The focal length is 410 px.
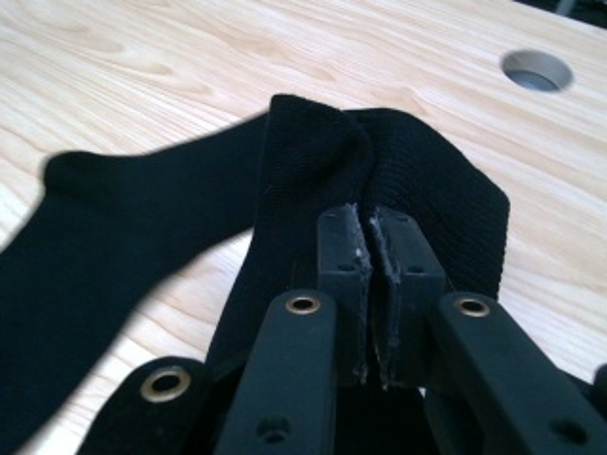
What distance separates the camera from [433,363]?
0.074 metres

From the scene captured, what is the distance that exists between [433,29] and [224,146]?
0.195m

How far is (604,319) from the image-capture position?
0.576 ft

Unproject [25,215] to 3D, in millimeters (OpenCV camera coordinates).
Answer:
(-144, -6, 222)

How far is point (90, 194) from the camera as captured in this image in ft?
0.739

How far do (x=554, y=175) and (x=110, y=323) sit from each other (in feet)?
0.792

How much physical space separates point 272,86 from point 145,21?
13.2 centimetres

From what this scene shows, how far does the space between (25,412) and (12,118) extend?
18.7cm

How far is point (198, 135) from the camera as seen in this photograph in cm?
25.2

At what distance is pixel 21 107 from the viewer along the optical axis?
0.272 m

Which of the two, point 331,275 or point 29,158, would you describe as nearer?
point 331,275

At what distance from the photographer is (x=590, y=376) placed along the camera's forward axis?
0.531 ft

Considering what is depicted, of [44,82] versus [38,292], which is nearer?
[38,292]

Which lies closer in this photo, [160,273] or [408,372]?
[408,372]

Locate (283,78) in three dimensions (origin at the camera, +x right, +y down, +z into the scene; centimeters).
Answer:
(-1.3, -10.2, 28.2)

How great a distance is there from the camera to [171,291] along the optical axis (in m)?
0.193

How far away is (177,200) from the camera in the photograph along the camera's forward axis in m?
0.222
